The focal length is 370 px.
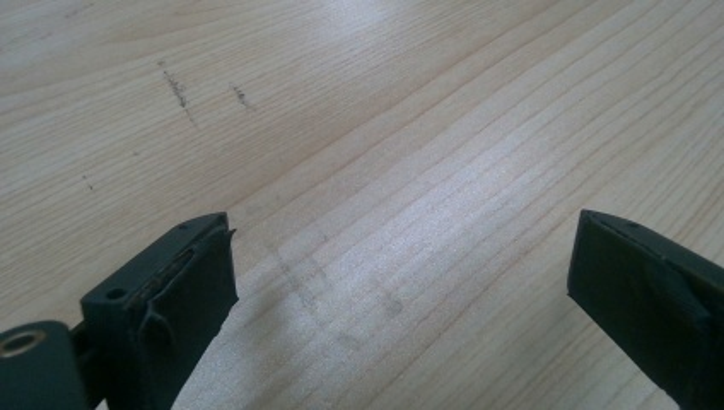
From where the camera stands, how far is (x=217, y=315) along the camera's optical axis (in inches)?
3.27

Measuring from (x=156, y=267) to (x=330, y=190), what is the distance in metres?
0.073

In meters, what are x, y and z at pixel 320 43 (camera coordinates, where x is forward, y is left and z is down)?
(0.163, 0.019, -0.071)

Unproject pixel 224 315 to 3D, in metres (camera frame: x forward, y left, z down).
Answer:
(0.086, 0.032, 0.026)

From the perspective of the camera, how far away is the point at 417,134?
142 mm

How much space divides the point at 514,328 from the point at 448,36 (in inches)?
4.91

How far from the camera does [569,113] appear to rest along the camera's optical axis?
0.480 ft

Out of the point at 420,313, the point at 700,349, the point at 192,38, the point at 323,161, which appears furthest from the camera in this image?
the point at 192,38

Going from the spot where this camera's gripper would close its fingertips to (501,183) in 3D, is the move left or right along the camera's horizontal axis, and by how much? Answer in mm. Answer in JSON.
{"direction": "right", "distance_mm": 40}

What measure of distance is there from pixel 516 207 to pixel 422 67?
0.234 ft

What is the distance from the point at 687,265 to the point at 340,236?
8.8cm

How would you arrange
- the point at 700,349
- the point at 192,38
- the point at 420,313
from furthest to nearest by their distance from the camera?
the point at 192,38, the point at 420,313, the point at 700,349

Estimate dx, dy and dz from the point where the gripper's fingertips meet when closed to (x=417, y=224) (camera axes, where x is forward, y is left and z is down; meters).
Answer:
(0.013, -0.009, -0.001)

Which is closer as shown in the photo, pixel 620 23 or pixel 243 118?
pixel 243 118

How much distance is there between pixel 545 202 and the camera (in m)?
0.129

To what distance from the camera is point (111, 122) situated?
14.6cm

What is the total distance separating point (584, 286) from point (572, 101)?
9.1 centimetres

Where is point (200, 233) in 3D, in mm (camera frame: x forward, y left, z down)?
(77, 34, 6)

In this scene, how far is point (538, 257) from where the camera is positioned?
12.1cm

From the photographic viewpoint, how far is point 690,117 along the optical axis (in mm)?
145

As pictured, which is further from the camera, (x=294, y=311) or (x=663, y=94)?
(x=663, y=94)

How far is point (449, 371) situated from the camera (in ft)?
0.348

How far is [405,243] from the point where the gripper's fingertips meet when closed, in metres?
0.012

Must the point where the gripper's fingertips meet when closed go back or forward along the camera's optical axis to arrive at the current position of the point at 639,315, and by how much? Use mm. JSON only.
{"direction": "back", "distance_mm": 42}

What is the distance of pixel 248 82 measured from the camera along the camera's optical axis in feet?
0.504
